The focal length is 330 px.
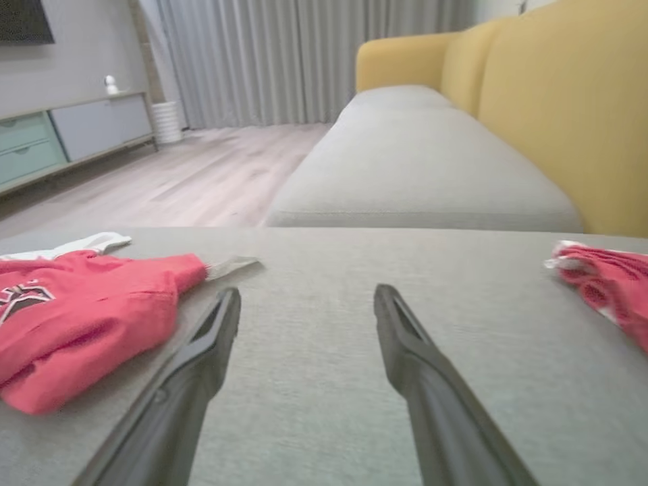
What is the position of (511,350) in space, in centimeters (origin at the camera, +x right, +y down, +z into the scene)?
(13.0, 7.5, 23.1)

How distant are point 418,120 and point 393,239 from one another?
2.840ft

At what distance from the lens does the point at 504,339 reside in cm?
24.0

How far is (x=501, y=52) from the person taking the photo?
117.5 centimetres

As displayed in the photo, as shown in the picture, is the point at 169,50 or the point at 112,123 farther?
the point at 169,50

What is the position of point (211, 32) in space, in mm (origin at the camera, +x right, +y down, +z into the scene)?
(-1153, -2152, 3458)

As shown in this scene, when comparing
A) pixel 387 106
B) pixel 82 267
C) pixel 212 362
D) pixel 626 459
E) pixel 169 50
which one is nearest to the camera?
pixel 212 362

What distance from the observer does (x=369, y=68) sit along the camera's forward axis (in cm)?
261.9

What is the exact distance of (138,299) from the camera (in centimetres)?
23.3

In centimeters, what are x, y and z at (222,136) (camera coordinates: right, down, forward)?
(-102.0, -106.9, 334.9)

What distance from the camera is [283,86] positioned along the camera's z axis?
141.36 inches

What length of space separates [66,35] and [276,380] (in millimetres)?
3246

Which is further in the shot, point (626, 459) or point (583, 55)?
point (583, 55)

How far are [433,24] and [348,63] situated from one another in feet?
2.690

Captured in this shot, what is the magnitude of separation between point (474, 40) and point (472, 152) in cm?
110.9

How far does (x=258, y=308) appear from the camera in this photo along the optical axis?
0.921 ft

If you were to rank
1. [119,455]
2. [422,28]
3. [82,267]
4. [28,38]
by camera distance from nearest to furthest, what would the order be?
[119,455]
[82,267]
[28,38]
[422,28]

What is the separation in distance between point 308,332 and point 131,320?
0.424ft

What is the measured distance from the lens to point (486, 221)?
556mm

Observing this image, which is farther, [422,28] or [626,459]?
[422,28]

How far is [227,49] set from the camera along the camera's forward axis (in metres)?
3.512

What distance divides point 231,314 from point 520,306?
0.259 metres

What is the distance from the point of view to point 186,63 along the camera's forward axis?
11.892 feet
